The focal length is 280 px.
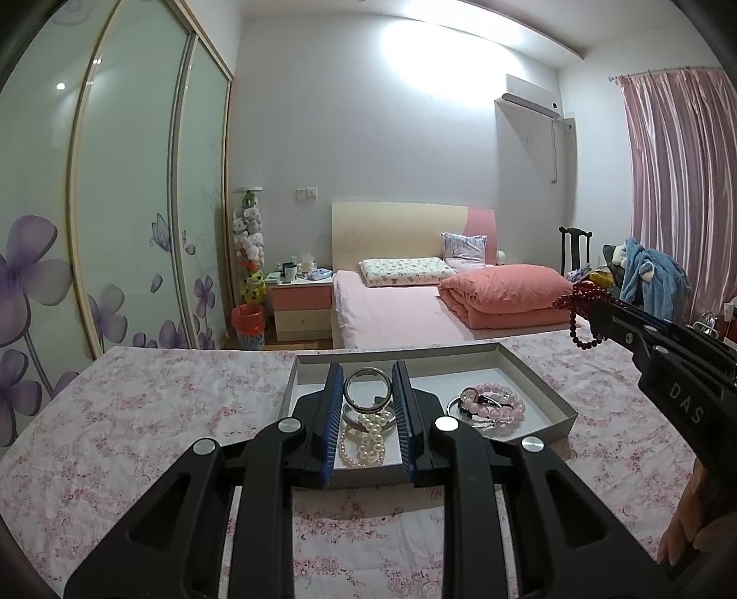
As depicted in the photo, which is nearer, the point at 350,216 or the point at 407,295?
the point at 407,295

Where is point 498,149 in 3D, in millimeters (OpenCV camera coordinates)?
(1261, -1448, 2253)

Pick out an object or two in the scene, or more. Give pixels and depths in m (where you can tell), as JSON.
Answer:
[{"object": "pink bead bracelet", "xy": [495, 406]}, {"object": "grey tray", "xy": [539, 383], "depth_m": 0.322}, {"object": "pink floral cloth", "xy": [161, 415], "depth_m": 0.279}, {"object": "white pearl strand", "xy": [369, 438]}, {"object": "silver bangle", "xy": [349, 390]}, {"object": "pink bed", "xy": [415, 314], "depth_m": 1.489}]

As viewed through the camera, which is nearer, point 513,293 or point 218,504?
point 218,504

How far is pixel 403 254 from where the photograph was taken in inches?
91.32

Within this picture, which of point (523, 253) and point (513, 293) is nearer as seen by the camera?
point (513, 293)

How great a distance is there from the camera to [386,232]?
226.0cm

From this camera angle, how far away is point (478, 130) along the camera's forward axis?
2.177m

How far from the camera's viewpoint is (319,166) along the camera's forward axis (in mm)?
2093

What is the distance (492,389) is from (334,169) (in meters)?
2.171

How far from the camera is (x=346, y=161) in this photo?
211.8 centimetres

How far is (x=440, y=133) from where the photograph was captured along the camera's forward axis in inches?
84.58

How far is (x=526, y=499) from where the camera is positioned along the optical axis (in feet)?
0.154

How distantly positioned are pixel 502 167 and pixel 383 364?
8.763ft

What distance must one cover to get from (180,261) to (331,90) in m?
1.810

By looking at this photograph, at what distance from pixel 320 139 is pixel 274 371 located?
2157mm

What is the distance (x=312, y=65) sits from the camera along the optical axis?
179.8 cm

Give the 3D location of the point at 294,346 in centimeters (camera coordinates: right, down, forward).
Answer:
(-53.8, 34.4, 203.4)
